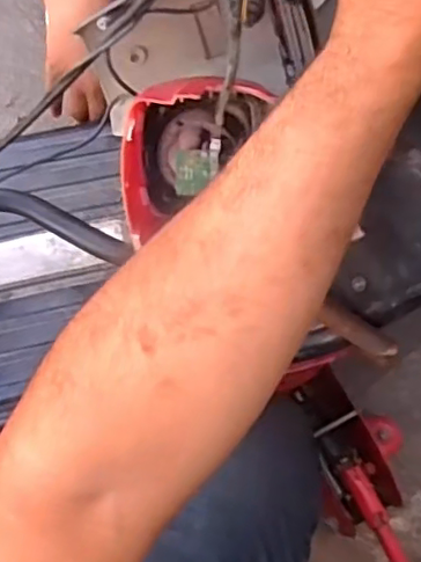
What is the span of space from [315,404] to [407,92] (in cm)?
69.1

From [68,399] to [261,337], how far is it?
8.8cm

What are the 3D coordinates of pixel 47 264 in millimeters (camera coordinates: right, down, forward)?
(-157, -16, 654)

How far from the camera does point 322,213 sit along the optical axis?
0.305 m

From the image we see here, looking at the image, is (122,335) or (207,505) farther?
(207,505)

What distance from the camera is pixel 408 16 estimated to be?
0.938ft

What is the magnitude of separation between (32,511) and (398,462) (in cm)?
78.7

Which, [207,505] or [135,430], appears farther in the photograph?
[207,505]

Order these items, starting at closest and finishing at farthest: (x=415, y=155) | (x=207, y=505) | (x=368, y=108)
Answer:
(x=368, y=108) < (x=415, y=155) < (x=207, y=505)

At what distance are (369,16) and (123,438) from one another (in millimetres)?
205

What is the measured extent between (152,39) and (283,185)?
0.311 metres

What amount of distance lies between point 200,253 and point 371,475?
0.647m

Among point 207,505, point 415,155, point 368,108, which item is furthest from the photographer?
point 207,505

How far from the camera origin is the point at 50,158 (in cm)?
68.1

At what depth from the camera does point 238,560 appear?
647 millimetres

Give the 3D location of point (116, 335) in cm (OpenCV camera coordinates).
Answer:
(-4.2, 2.4, 30.3)

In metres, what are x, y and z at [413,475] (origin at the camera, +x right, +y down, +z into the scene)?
(0.270, 0.262, 0.978)

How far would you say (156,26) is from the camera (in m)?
0.554

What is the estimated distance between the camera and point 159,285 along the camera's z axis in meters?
0.304

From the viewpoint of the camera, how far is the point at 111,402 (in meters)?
0.295

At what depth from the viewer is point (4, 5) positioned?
3.764 ft

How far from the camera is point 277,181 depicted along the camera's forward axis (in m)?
0.302
